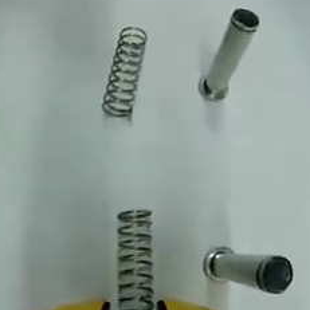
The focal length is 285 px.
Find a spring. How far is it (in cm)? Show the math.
Location: (136, 262)
Edge pixels: (117, 268), (152, 268)
Size in the image = 152 − 117 = 35 px
Real size ≈ 1.6 cm
Depth = focal length × real size / size in the image = 285 × 1.6 / 35 = 13.0 cm
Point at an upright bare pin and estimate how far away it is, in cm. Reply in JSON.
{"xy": [247, 271], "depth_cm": 8.0}
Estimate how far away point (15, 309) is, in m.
0.120
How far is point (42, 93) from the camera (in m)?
0.147
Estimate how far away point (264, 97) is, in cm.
14.5
